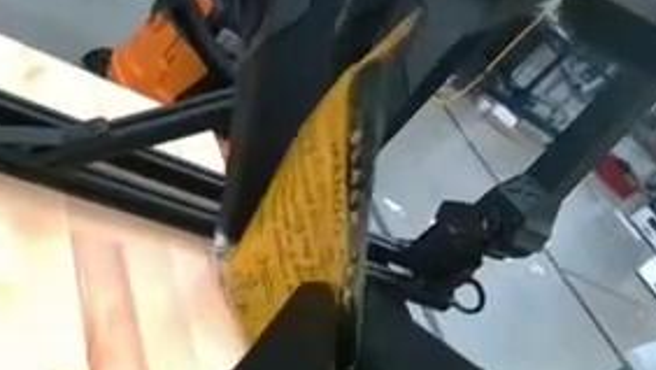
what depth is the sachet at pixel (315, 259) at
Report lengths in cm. 11.0 cm
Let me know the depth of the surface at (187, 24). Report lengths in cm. 207.1 cm
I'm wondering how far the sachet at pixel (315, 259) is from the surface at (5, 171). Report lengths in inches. 18.8 in
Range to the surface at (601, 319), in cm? 403.1 cm
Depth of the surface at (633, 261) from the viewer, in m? 5.355 m
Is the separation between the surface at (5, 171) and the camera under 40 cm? No
